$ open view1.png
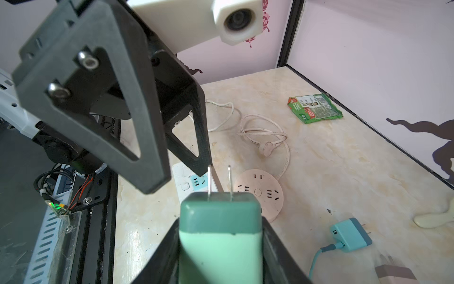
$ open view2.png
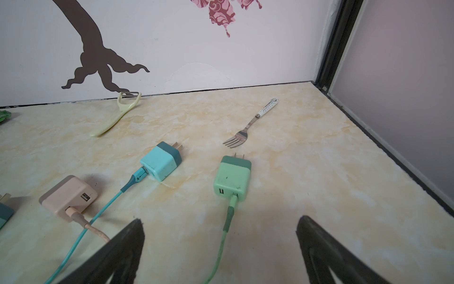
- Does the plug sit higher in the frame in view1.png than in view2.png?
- No.
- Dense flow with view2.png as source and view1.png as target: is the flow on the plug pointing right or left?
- Right.
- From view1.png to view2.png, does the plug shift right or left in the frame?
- Left.
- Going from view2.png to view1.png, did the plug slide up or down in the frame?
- Down.
